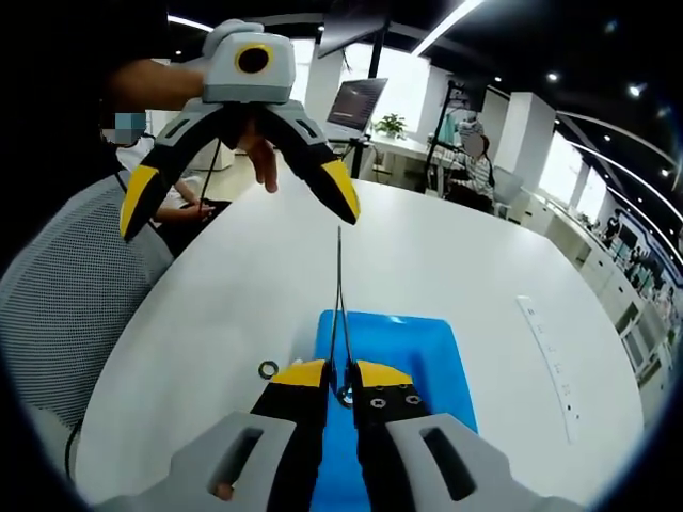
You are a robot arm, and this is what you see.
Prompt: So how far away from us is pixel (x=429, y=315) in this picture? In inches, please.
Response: About 11 inches from the camera.

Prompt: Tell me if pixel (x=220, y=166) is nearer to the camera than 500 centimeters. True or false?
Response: true

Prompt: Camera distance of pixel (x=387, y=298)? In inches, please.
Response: Approximately 11 inches.

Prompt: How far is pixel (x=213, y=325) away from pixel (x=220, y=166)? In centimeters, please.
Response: I get 339 centimeters.

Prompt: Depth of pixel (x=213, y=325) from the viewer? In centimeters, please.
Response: About 20 centimeters from the camera.

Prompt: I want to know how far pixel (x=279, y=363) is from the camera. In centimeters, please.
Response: 19 centimeters, roughly.

